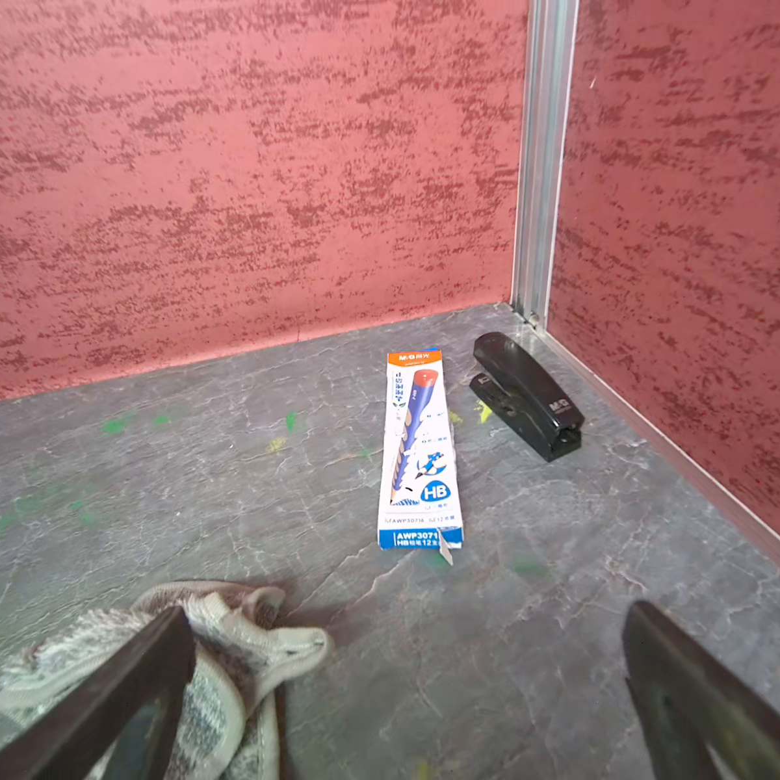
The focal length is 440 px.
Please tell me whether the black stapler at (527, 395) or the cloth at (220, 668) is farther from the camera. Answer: black stapler
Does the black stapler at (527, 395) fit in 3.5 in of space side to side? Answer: yes
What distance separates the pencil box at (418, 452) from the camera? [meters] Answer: 0.304
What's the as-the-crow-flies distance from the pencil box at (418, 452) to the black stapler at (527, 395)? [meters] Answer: 0.090
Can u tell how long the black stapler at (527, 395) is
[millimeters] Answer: 106
